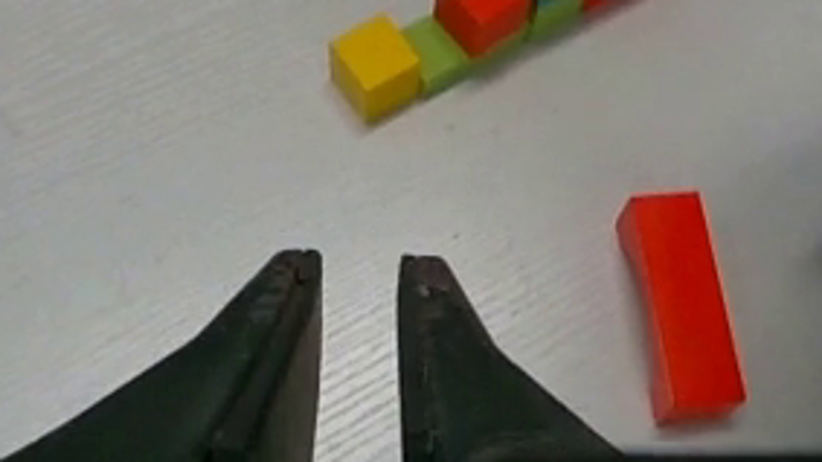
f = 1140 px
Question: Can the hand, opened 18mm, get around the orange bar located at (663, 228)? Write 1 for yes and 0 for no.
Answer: 0

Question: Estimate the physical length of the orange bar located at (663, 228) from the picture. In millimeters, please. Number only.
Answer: 77

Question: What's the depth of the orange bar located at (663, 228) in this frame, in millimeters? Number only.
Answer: 394

